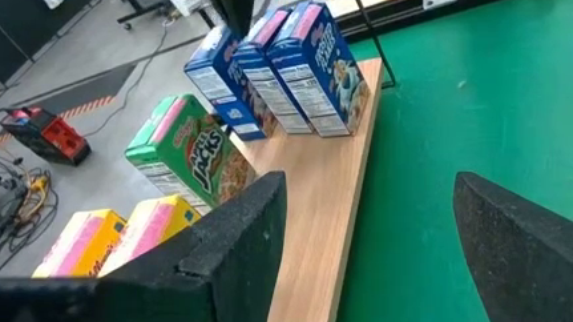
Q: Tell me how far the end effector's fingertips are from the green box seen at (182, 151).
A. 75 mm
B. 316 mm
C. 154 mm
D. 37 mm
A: B.
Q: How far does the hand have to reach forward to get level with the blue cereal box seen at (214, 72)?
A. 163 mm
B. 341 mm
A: B.
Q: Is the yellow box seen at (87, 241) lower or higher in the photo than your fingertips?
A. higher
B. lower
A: B.
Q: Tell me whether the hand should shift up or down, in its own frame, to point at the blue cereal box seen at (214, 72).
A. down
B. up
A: A.
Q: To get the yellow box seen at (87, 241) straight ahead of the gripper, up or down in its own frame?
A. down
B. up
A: A.
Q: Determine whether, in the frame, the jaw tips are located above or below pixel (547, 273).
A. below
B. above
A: B.
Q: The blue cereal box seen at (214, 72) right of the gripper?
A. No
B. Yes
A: A.
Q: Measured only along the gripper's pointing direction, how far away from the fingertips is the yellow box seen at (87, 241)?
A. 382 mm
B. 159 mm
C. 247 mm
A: B.
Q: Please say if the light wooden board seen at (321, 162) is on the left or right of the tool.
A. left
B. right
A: A.
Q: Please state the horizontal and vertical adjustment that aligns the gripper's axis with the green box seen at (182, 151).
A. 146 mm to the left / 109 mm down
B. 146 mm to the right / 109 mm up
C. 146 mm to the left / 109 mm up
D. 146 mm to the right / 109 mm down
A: A.
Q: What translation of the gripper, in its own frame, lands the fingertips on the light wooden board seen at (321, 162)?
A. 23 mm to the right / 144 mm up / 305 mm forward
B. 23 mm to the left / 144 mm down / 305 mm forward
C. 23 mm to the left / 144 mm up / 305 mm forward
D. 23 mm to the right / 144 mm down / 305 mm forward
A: B.
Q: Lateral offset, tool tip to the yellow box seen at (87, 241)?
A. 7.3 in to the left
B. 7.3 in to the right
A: A.
